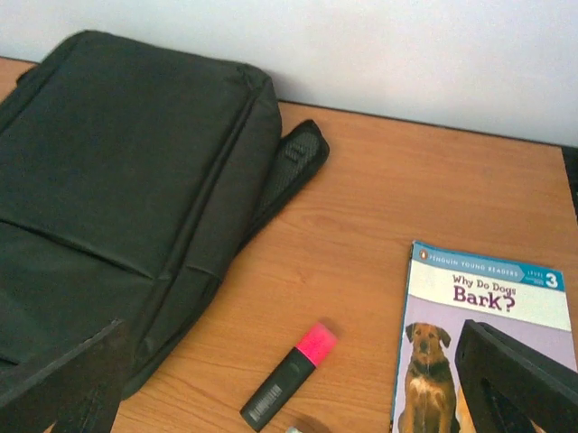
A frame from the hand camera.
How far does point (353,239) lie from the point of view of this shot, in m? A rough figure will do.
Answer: The camera is 0.40m from point (353,239).
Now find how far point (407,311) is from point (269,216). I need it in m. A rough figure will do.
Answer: That's roughly 0.18m.
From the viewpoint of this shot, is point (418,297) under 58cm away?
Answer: yes
